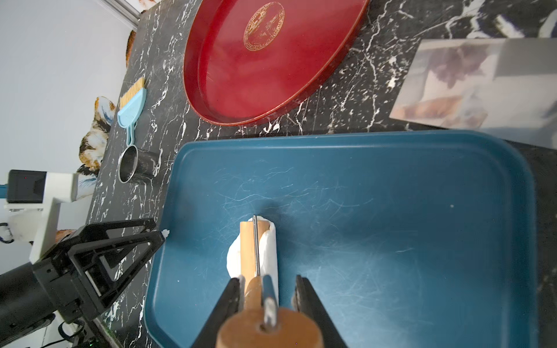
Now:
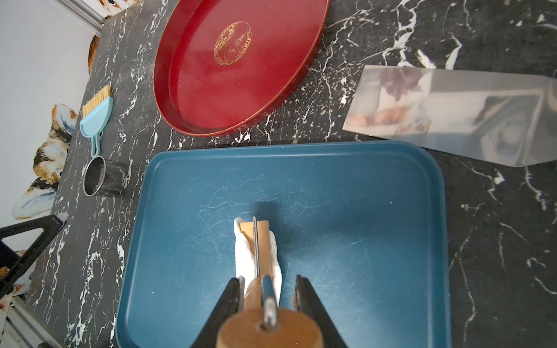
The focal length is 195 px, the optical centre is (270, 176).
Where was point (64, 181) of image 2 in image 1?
[104, 168]
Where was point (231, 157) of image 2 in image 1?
[259, 148]
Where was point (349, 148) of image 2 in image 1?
[397, 139]
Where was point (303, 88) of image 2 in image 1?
[342, 71]
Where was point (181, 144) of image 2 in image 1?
[208, 134]
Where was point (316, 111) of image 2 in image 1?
[357, 97]
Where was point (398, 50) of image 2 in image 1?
[468, 19]
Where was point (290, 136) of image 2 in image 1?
[325, 125]
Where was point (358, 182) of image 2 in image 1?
[408, 179]
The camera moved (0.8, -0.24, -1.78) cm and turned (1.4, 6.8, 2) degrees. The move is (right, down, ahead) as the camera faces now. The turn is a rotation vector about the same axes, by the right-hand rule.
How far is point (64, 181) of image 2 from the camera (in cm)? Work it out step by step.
In image 1: (104, 168)
Lens distortion: small
Without the rotation = (104, 168) rotated by (-1.4, -6.8, -2) degrees = (59, 179)
Disparity in x = 59 − 64 = -5 px, too small to triangulate
Depth by eye ≈ 47.5 cm
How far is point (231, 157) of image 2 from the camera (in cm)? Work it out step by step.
In image 1: (259, 148)
Lens distortion: small
Without the rotation = (259, 148) rotated by (-1.4, -6.8, -2) degrees = (235, 153)
Disparity in x = 235 − 231 = 4 px, too small to triangulate
Depth by eye ≈ 26.1 cm
